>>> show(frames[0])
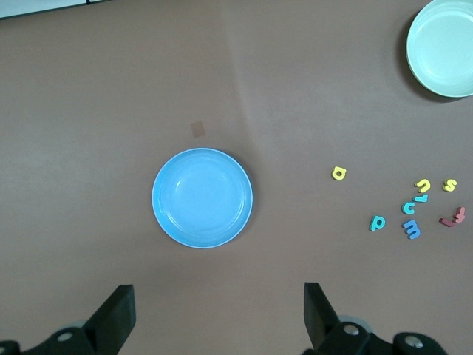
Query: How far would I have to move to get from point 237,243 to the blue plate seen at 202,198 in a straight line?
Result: 119mm
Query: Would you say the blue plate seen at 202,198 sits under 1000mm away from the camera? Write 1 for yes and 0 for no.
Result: 1
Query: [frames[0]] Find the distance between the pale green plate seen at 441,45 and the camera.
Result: 566mm
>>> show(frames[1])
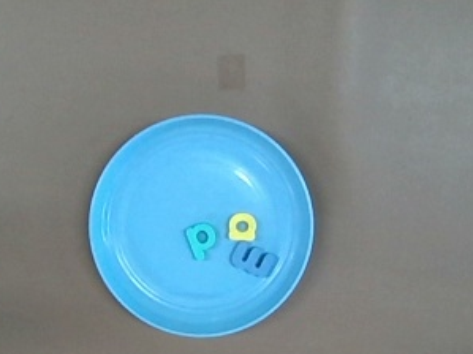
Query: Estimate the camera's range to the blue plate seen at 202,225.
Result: 553mm
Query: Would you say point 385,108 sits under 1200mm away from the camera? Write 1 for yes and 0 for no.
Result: 1
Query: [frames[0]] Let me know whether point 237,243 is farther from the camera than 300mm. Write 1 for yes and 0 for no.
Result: 1
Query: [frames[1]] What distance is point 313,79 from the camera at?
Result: 560mm
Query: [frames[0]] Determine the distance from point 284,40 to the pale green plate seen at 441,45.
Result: 313mm
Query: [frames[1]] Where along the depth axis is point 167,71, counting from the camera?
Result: 551mm
